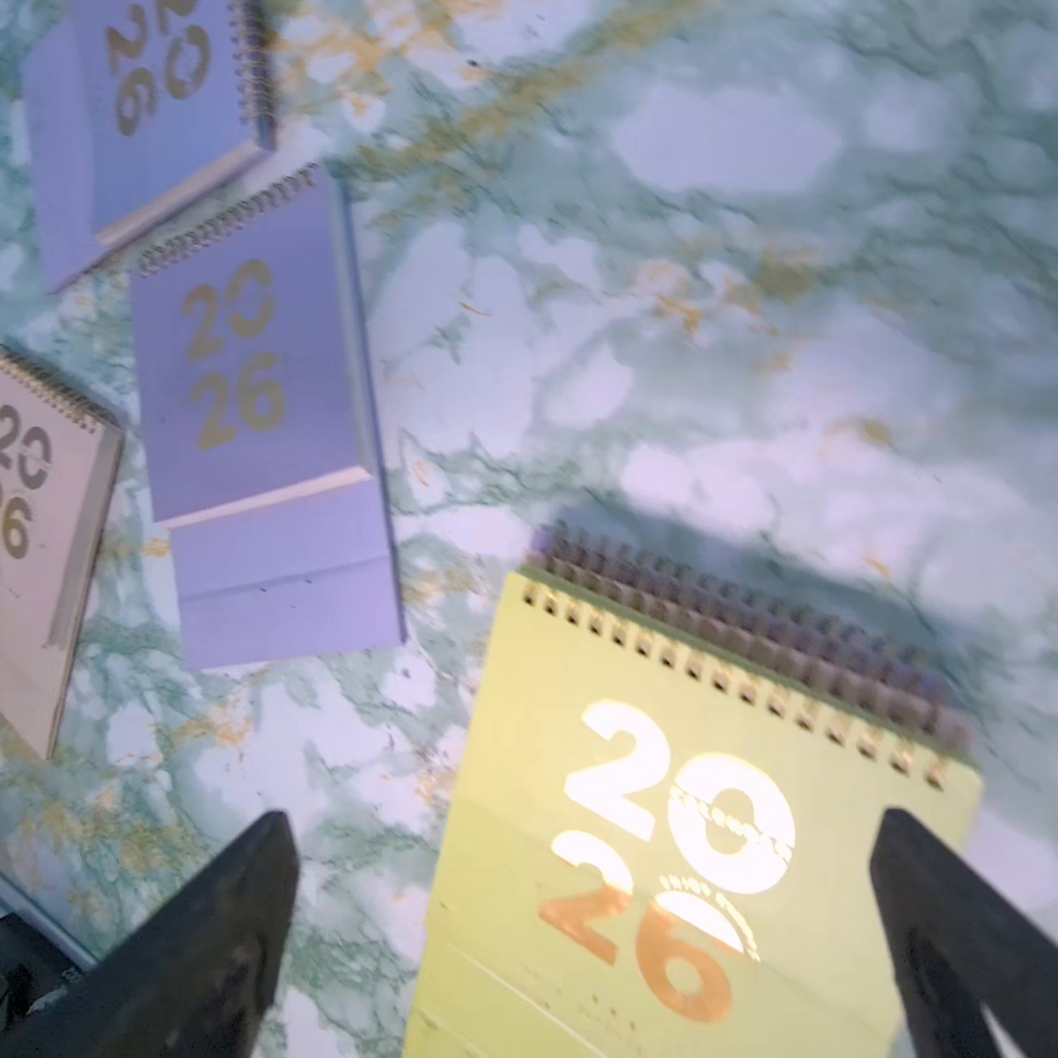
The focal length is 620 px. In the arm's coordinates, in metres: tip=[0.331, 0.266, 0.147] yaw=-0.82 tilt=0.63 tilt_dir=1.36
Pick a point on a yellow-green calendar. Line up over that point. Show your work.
Yellow-green calendar: pixel (701, 738)
Spot straight below the gripper: (694, 689)
Error right in the picture ~ 0.003 m
Error up in the picture ~ -0.013 m
Picture right, in the arm's axes = (cos(yaw), sin(yaw)) = (cos(-0.82), sin(-0.82)) = (0.682, -0.731)
Picture up, in the arm's axes = (-sin(yaw), cos(yaw)) = (0.731, 0.682)
Move = error right * picture right + error up * picture up = 0.003 * (0.682, -0.731) + (-0.013) * (0.731, 0.682) = (-0.007, -0.011) m
Target = tip + move = (0.331, 0.266) + (-0.007, -0.011) = (0.324, 0.255) m
Distance to move = sqrt((-0.007)**2 + (-0.011)**2) = 0.013 m
Lined up to begin with (within 0.02 m)? 0.013 < 0.02, so yes
